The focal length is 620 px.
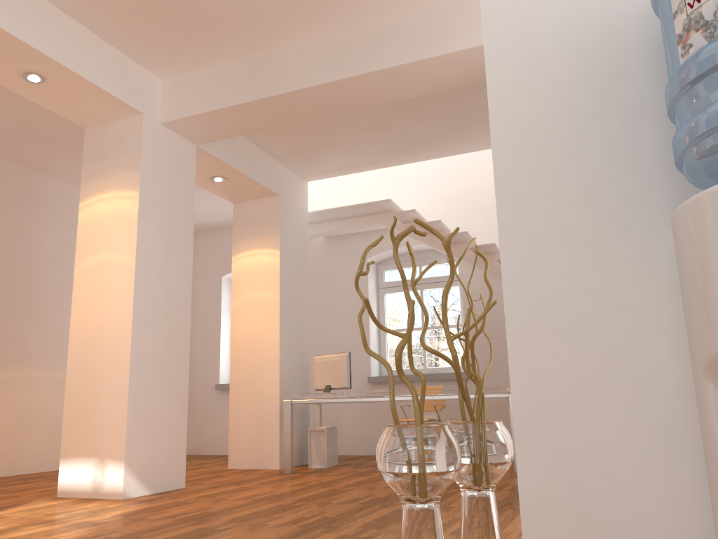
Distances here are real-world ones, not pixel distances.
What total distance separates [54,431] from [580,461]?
23.5 feet

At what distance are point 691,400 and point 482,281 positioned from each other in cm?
678

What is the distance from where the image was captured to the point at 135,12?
4.45 meters

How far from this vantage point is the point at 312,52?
4795 millimetres

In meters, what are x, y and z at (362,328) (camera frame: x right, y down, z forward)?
(0.01, 0.15, 1.59)

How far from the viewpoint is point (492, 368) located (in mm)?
7694

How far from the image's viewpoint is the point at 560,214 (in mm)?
1402

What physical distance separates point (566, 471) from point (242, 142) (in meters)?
5.72

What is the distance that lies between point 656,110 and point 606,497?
0.83 m

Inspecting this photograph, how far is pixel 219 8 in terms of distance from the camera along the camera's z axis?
4.43 m

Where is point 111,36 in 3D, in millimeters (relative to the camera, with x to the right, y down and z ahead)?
(-1875, -1769, 4717)

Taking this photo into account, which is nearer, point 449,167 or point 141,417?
point 141,417

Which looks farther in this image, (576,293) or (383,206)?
(383,206)

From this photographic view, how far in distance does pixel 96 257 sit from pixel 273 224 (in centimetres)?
240

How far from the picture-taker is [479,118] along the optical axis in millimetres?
6235

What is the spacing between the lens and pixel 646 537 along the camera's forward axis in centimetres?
122

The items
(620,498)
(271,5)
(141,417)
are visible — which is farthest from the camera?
(141,417)

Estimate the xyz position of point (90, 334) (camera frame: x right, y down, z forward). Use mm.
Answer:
(-2099, 506, 4853)

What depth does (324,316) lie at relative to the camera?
8728mm

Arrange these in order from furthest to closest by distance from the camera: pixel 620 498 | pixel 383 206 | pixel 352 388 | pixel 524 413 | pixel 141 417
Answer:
1. pixel 352 388
2. pixel 383 206
3. pixel 141 417
4. pixel 524 413
5. pixel 620 498

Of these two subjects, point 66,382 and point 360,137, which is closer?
point 66,382

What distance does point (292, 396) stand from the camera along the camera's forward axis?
611 cm

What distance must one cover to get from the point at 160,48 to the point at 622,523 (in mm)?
4769
